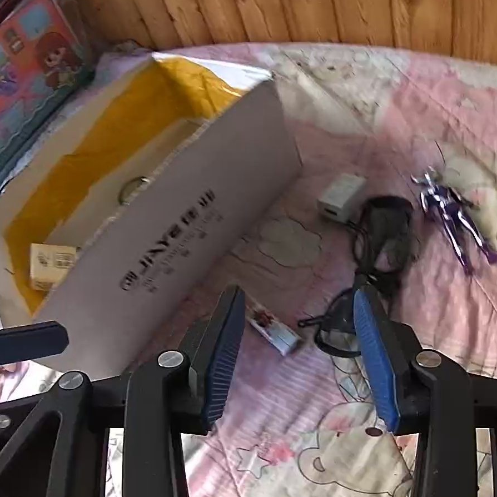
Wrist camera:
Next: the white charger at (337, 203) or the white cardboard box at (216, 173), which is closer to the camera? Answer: The white cardboard box is closer.
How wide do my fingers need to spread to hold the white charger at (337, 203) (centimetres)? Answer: 3.4 cm wide.
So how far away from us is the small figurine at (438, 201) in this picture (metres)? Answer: About 0.291 m from the camera.
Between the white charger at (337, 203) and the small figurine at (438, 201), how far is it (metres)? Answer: Just about 0.093 m.
